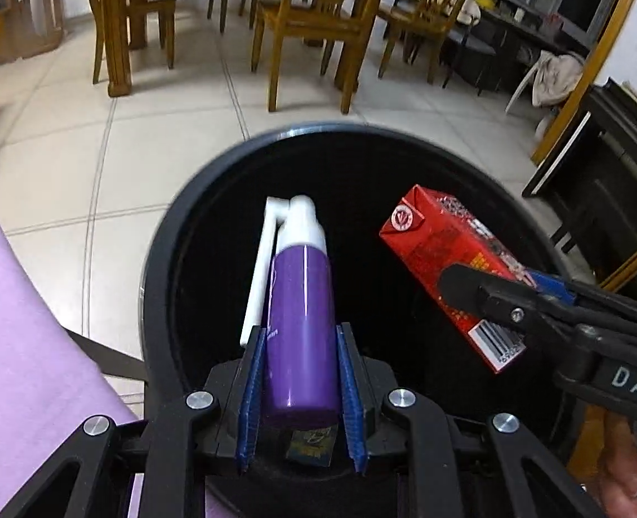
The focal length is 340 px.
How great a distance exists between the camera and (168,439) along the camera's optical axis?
6.1cm

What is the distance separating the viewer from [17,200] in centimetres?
91.0

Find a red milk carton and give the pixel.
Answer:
(446, 259)

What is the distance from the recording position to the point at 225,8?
1966 mm

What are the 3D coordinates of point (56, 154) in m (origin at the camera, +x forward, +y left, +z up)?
(1.081, 1.085, 0.436)

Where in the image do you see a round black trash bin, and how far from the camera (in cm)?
(197, 236), 15.4 cm

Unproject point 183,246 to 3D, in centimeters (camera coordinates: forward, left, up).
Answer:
(14.2, 5.9, 0.5)

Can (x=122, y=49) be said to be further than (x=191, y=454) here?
Yes

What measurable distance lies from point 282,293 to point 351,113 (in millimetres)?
1705

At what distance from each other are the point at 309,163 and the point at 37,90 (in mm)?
2173

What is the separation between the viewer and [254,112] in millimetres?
1469

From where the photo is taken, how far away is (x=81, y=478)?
46 millimetres

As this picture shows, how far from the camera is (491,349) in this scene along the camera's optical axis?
146 millimetres

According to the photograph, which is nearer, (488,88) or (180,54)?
(180,54)

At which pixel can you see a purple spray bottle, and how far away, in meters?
(300, 319), 0.116 meters

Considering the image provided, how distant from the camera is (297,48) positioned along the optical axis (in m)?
2.065

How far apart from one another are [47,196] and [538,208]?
2272 mm

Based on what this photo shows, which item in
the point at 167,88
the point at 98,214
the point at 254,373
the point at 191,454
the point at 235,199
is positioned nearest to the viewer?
the point at 191,454

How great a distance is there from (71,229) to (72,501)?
3.816 ft

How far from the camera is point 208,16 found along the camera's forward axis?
226.7 centimetres
